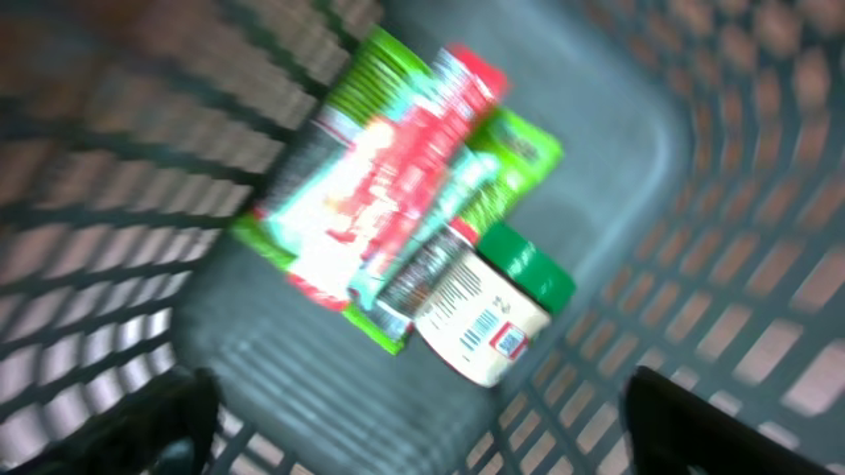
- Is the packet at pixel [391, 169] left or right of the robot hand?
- left
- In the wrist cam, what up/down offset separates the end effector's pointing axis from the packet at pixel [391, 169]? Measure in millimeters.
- 4 millimetres up
